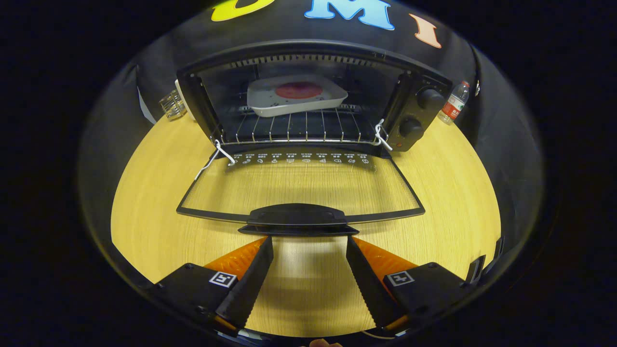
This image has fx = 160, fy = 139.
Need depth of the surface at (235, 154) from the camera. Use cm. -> Estimated at 21.0 centimeters.
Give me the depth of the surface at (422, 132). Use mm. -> Estimated at 177 millimeters.
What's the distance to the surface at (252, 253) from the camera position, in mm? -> It's roughly 107 millimeters from the lens.
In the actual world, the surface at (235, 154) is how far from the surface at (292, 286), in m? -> Around 0.216 meters, point to point.
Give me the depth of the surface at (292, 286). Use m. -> It's 0.127 meters away.
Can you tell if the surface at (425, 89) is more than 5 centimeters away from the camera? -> Yes.
